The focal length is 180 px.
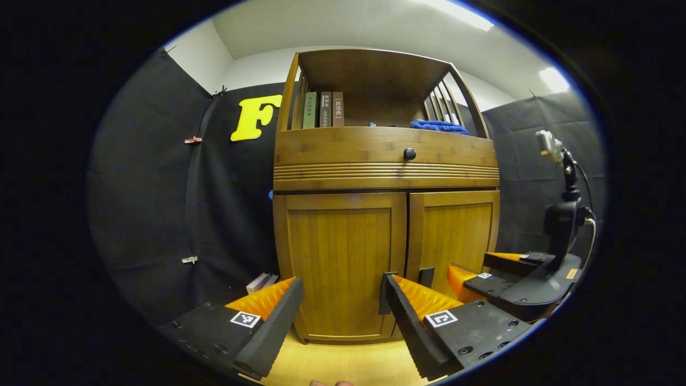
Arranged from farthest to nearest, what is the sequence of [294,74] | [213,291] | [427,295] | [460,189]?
1. [213,291]
2. [294,74]
3. [460,189]
4. [427,295]

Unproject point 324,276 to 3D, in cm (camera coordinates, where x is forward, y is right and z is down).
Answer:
(34.9, -4.1, 21.2)

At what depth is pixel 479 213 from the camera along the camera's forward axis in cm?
33.6

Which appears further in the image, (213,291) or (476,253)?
(213,291)

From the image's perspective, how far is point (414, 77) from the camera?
21.36 inches

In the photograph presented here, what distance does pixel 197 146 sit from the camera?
0.699 metres

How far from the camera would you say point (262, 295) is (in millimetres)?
97

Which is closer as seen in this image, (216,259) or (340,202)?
(340,202)

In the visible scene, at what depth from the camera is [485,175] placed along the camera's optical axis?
324mm

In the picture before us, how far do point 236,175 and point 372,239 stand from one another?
29.95 inches

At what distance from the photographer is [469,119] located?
890mm

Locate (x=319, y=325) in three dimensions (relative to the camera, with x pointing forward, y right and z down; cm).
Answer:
(34.8, -6.5, 42.1)

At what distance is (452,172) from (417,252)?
216 mm

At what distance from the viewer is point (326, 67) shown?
51.6 centimetres

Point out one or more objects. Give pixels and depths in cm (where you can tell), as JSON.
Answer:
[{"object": "blue cloth", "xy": [439, 126], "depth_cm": 41.8}, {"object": "round dark knob", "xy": [410, 153], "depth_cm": 32.0}, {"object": "floor", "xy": [344, 367]}]

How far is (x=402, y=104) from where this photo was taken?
0.755m

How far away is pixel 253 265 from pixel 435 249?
33.86 inches

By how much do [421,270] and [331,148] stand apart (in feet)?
1.178
